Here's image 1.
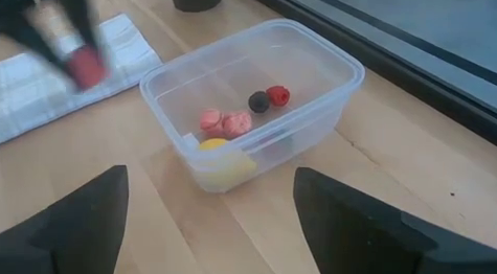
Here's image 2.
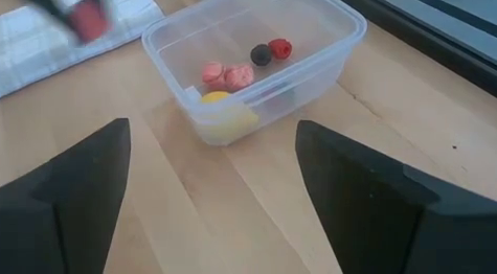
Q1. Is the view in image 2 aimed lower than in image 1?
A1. yes

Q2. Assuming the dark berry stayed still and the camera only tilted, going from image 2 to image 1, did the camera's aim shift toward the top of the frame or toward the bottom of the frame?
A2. toward the top of the frame

